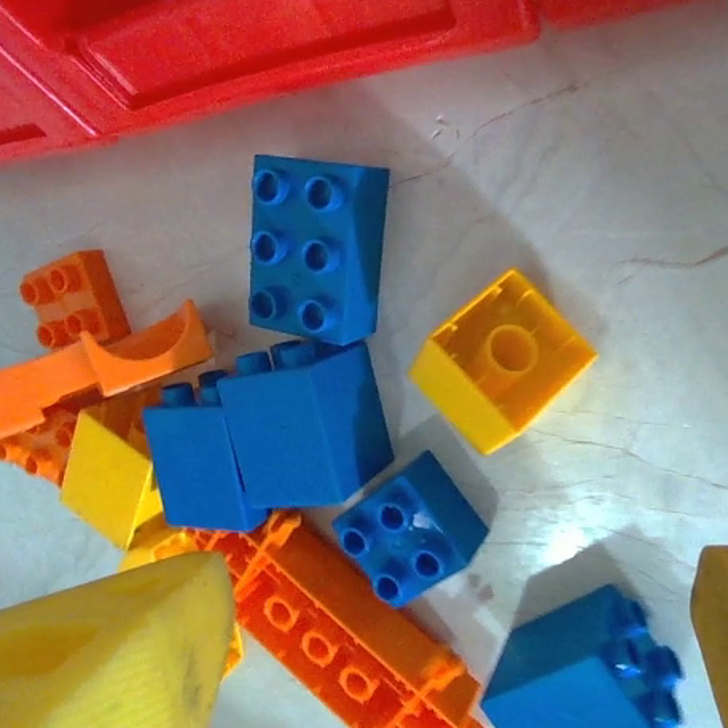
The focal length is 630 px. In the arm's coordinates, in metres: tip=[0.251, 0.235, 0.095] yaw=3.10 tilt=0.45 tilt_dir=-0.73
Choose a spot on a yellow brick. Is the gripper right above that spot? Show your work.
Yellow brick: pixel (493, 368)
Spot straight below the gripper: (568, 421)
Gap right in the picture ≈ -0.015 m
Gap up in the picture ≈ 0.018 m
Picture right, in the arm's axes = (cos(yaw), sin(yaw)) = (cos(3.10), sin(3.10)) = (-0.999, 0.042)
Picture up, in the arm's axes = (-sin(yaw), cos(yaw)) = (-0.042, -0.999)
Move = gap right · picture right + gap up · picture up = -0.015 · (-0.999, 0.042) + 0.018 · (-0.042, -0.999) = (0.014, -0.019) m
New position = tip + move = (0.251, 0.235) + (0.014, -0.019) = (0.265, 0.216) m
Distance to move = √(0.014² + (-0.019)²) = 0.024 m
Lined up (within 0.02 m)? 0.024 ≥ 0.02, so no
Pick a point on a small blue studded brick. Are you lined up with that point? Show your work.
Small blue studded brick: pixel (583, 665)
Spot straight below the gripper: (568, 421)
Gap right in the picture ≈ 0.010 m
Gap up in the picture ≈ -0.054 m
Picture right, in the arm's axes = (cos(yaw), sin(yaw)) = (cos(3.10), sin(3.10)) = (-0.999, 0.042)
Picture up, in the arm's axes = (-sin(yaw), cos(yaw)) = (-0.042, -0.999)
Move = gap right · picture right + gap up · picture up = 0.010 · (-0.999, 0.042) + (-0.054) · (-0.042, -0.999) = (-0.008, 0.054) m
New position = tip + move = (0.251, 0.235) + (-0.008, 0.054) = (0.243, 0.289) m
Distance to move = √((-0.008)² + 0.054²) = 0.055 m
Lined up (within 0.02 m)? 0.055 ≥ 0.02, so no
